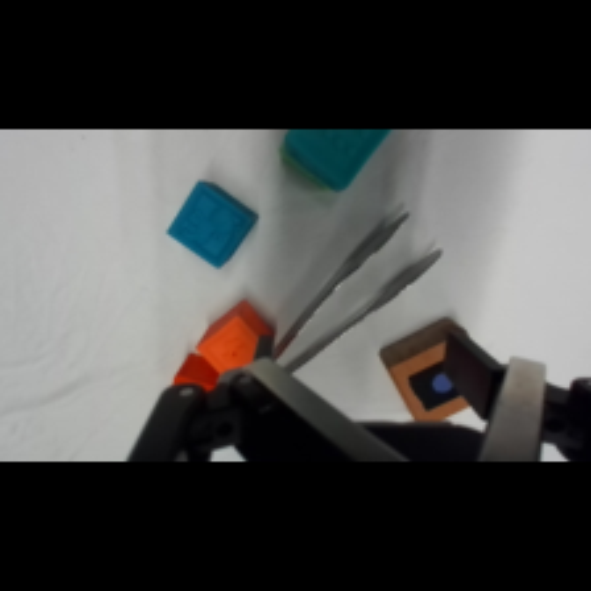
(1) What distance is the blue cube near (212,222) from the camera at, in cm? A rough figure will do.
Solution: 28
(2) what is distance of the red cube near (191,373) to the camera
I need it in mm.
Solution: 328
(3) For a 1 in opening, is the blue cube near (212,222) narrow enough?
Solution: No
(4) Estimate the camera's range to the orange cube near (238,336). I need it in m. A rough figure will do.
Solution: 0.31
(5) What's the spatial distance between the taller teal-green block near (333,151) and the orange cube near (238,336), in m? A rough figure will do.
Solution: 0.18
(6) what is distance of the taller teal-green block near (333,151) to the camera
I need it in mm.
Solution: 215
